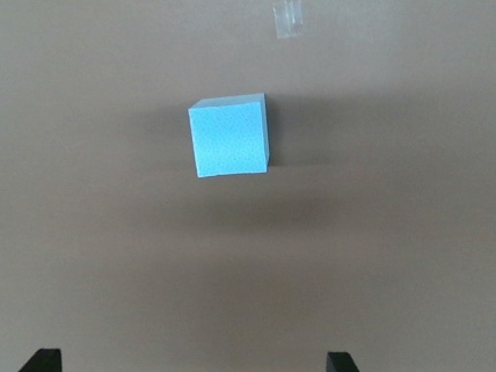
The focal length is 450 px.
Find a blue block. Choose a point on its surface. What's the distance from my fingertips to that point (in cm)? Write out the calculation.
Where the fingertips would meet: at (195, 360), depth ≈ 16.4 cm
Blue block: at (228, 124), depth ≈ 37.9 cm
Forward = object depth − fingertip depth = 37.9 − 16.4 = 21.5 cm
Right of the fingertips ≈ 1.5 cm
Down from the fingertips ≈ -11.8 cm
Total distance = √(forward² + right² + down²) = √(21.5² + 1.5² + (-11.8)²) = 24.6 cm
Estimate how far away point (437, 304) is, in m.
0.466
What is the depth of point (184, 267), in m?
0.495
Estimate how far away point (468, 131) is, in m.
0.406
